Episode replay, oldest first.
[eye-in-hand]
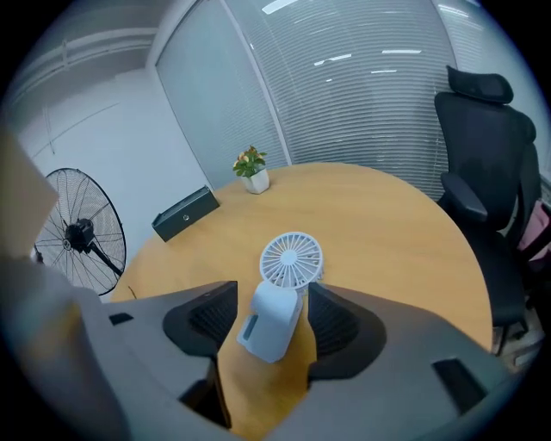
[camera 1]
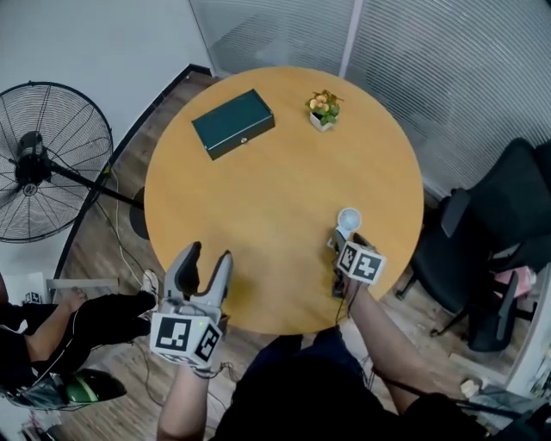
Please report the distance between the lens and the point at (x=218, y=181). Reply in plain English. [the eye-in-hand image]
About 139.5 centimetres from the camera.
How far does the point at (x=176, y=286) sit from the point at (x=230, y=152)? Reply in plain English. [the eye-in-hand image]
approx 114.1 centimetres
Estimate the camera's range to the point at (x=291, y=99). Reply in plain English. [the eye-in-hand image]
That's 60.8 centimetres.
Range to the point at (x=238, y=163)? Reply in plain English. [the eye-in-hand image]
38.6 centimetres, roughly.
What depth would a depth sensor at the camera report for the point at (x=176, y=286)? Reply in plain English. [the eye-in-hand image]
Depth: 20.5 centimetres.
